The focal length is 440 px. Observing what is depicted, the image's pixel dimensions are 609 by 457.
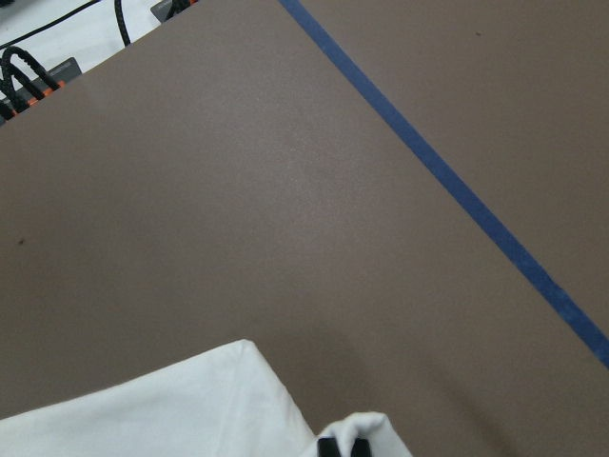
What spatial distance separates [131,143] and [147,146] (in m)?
0.01

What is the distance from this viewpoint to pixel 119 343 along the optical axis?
0.748 feet

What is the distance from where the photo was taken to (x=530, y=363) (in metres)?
0.21

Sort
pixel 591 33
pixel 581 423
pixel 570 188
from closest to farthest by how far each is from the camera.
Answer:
pixel 581 423 < pixel 570 188 < pixel 591 33

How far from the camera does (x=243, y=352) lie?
21.4cm

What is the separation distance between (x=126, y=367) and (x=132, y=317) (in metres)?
0.03

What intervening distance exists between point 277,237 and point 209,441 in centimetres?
10.4

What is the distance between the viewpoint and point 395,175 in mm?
244

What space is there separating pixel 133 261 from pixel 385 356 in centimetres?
14.3

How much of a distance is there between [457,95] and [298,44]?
4.06 inches

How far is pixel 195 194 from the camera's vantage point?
25.2cm

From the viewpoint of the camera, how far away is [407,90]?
0.854 ft

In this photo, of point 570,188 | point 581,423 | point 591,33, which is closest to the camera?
point 581,423

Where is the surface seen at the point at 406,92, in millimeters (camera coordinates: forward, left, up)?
(260, -60, 79)

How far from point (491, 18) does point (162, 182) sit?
0.22 m

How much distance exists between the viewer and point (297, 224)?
0.24 m

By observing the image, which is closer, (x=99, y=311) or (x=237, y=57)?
(x=99, y=311)

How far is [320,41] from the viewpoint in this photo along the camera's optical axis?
277 mm

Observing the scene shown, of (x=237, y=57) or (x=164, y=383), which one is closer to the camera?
(x=164, y=383)

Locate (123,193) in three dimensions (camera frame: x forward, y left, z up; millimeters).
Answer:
(256, 106, 19)

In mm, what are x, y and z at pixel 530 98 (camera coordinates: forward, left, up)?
(251, -129, 74)

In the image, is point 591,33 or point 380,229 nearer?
point 380,229

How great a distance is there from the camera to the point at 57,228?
0.829 ft
